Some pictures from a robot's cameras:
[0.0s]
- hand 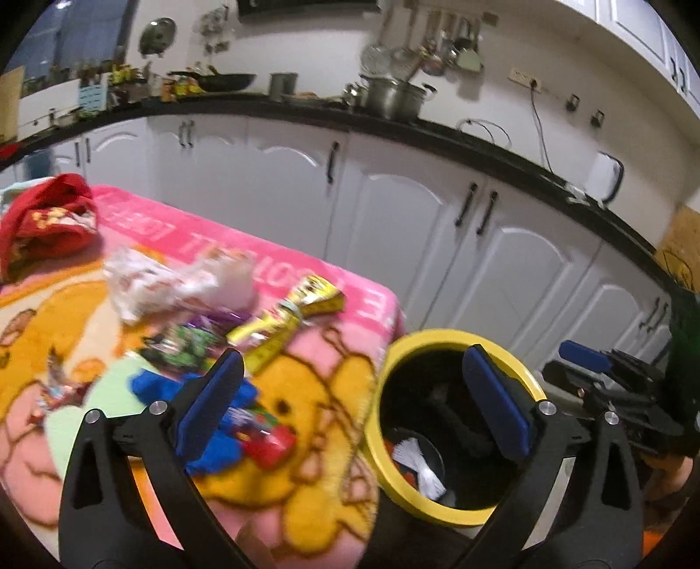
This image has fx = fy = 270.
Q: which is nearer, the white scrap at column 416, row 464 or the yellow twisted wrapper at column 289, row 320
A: the yellow twisted wrapper
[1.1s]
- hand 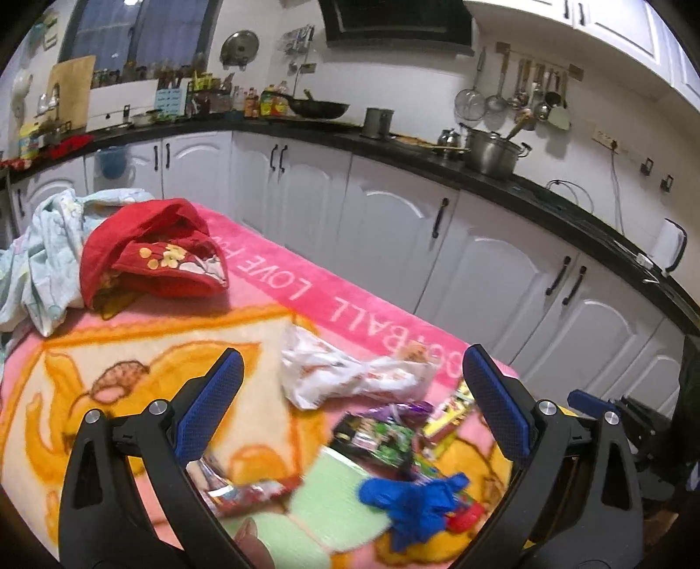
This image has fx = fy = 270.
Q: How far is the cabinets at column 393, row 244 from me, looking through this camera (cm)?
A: roughly 89.0 centimeters
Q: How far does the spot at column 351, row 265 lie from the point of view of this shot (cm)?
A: roughly 104.5 centimeters
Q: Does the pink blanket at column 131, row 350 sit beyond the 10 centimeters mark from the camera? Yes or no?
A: yes
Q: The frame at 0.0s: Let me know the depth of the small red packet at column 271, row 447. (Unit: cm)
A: roughly 13.9 centimeters
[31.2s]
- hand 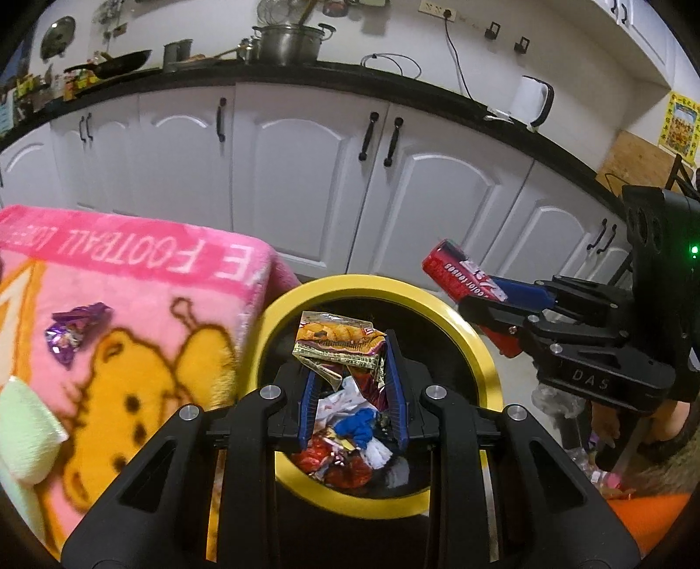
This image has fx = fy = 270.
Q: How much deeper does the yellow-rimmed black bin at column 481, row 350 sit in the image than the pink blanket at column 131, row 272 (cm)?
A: roughly 7.7 centimeters
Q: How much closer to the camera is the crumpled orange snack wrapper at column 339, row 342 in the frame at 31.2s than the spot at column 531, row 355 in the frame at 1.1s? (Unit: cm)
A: 58.9 centimeters
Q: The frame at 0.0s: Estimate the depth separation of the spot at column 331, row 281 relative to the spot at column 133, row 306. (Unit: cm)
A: roughly 13.9 centimeters
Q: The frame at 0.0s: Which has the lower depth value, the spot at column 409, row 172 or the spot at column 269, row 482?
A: the spot at column 269, row 482
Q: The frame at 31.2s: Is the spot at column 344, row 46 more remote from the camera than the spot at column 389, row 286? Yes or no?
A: yes
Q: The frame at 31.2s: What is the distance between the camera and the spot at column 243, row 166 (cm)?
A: roughly 65.9 centimeters
